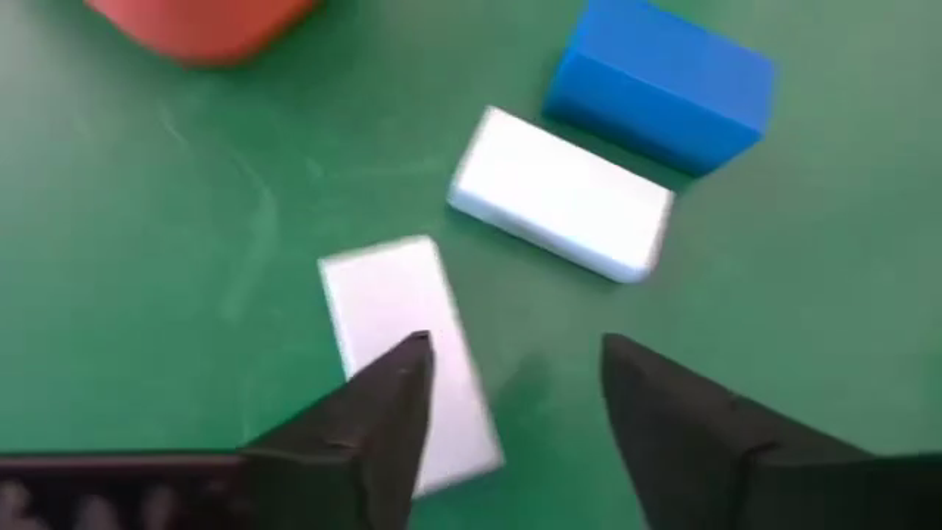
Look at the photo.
Q1. I need to line up with the blue block @ (658,86). How far sideways? I need it in meters. Answer in JSON. Positive means right.
A1. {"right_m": 0.041}

Q2. Am I supposed to move up or down in my camera frame to point at the blue block @ (658,86)? Answer in JSON.
A2. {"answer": "up"}

Q3. Please estimate how far the blue block @ (658,86) lies ahead of the gripper tips along its pointing axis. I need it in meters. Answer in JSON.
A3. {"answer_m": 0.045}

